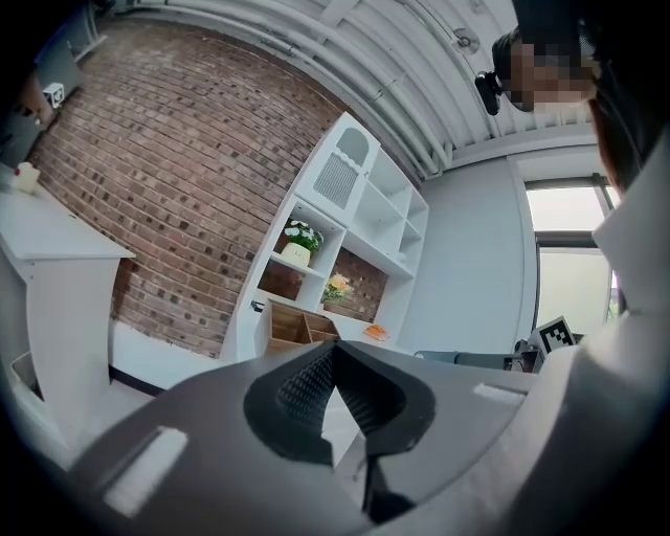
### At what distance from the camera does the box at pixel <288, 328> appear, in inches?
Approximately 15.6 inches.

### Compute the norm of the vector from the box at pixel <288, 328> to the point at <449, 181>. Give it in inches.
Approximately 86.4 inches.

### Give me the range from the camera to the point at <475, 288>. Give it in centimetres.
Approximately 100.1 centimetres.

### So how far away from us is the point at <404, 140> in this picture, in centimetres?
Approximately 129.9 centimetres.

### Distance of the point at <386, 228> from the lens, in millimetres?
Approximately 1099 millimetres.

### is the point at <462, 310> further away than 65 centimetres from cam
Yep.

